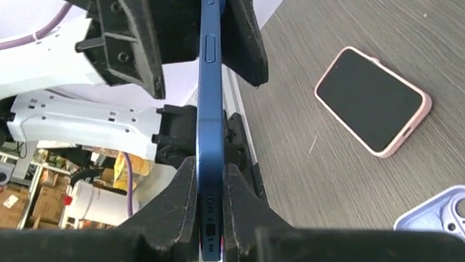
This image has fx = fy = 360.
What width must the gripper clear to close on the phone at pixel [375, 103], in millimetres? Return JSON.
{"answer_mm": 76}
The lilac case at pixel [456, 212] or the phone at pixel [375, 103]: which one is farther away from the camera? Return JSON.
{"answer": "phone"}
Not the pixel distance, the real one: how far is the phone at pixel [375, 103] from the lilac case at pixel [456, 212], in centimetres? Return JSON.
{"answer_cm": 13.3}
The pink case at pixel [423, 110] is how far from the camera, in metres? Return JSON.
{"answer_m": 0.324}
